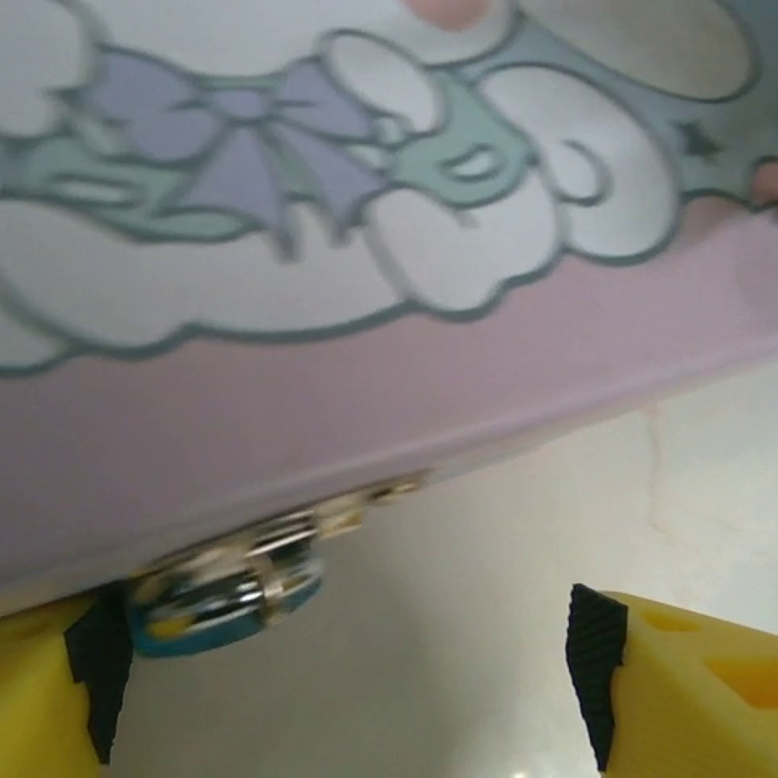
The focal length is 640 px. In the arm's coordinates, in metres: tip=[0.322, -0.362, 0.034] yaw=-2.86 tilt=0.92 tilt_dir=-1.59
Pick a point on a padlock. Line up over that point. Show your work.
Padlock: pixel (226, 590)
Where the gripper would land: (313, 631)
Gap right in the image ~ -0.020 m
Gap up in the image ~ 0.004 m
Image right, in the arm's axes = (cos(yaw), sin(yaw)) = (cos(-2.86), sin(-2.86)) = (-0.961, -0.278)
Image up, in the arm's axes = (-sin(yaw), cos(yaw)) = (0.278, -0.961)
Move = gap right * image right + gap up * image up = -0.020 * (-0.961, -0.278) + 0.004 * (0.278, -0.961) = (0.020, 0.002) m
Goal = tip + move = (0.322, -0.362) + (0.020, 0.002) = (0.342, -0.360) m
Distance to move = sqrt(0.020**2 + 0.002**2) = 0.02010 m
Lined up before the move (within 0.02 m)? 0.02010 >= 0.02, so no
